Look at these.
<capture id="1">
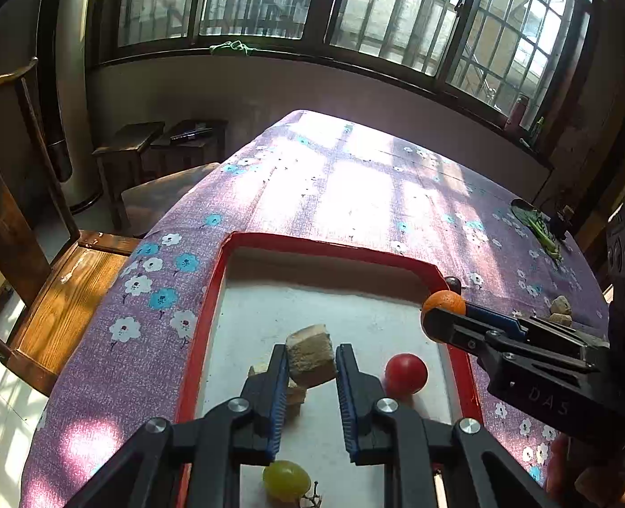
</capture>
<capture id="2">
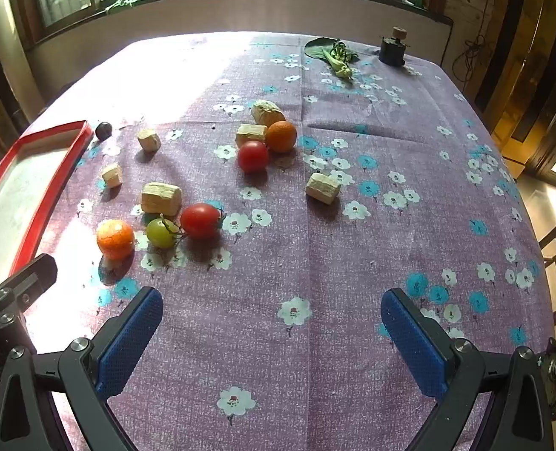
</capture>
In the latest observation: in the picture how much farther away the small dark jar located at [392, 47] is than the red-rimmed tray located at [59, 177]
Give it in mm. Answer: about 197 mm
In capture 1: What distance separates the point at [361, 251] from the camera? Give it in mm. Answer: about 247 mm
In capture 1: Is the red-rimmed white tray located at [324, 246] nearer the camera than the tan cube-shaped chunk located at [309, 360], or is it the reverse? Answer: the tan cube-shaped chunk
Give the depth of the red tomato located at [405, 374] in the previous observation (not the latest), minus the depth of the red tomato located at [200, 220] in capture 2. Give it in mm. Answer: -36 mm
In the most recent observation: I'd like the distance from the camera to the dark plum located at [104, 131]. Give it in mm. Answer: about 294 mm
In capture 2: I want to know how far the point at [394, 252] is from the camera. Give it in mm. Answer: about 218 mm
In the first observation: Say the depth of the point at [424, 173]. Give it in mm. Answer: about 499 mm
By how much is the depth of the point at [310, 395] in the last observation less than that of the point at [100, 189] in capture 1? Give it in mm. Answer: 1222 mm
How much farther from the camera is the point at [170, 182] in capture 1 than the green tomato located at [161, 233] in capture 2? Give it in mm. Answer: 564 mm
